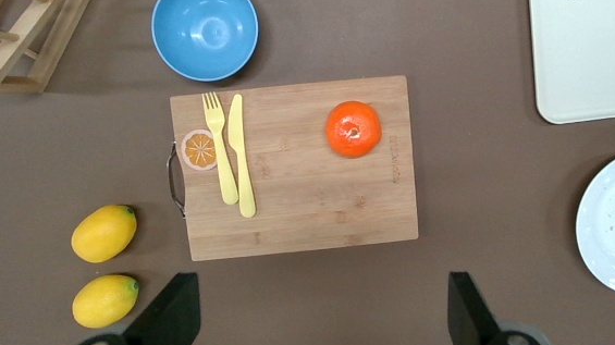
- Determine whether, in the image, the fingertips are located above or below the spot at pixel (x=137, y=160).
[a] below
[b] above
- a
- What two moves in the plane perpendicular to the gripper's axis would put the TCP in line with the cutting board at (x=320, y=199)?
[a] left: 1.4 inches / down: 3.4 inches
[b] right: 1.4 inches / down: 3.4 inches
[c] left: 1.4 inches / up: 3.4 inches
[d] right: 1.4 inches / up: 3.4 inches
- a
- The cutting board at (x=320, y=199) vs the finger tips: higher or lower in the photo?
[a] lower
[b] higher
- b
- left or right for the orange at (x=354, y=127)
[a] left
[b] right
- b
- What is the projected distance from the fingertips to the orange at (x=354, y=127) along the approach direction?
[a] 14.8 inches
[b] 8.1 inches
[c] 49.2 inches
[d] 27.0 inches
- a
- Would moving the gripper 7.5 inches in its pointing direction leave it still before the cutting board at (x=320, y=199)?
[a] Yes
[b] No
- a
